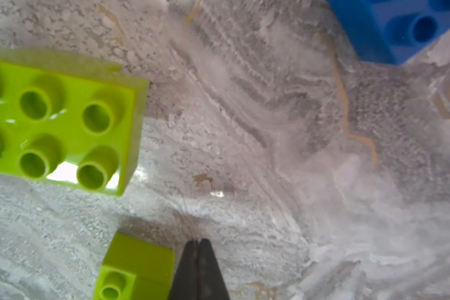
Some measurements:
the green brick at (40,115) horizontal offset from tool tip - left 4 centimeters
